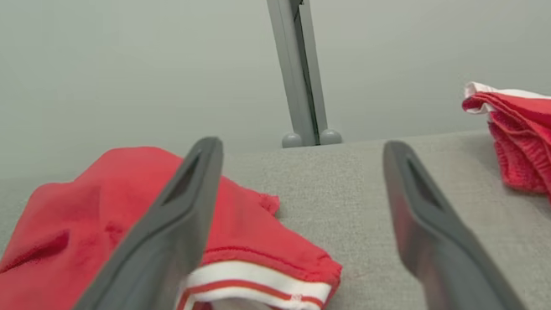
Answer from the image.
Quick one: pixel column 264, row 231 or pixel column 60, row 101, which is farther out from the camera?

pixel column 60, row 101

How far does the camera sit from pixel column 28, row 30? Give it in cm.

72.6 centimeters

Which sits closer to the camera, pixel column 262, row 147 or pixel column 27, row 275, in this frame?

pixel column 27, row 275

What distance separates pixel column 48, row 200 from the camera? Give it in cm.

23.9 centimeters

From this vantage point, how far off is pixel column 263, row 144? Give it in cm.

75.0 centimeters

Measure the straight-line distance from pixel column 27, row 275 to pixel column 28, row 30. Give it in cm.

64.8 centimeters

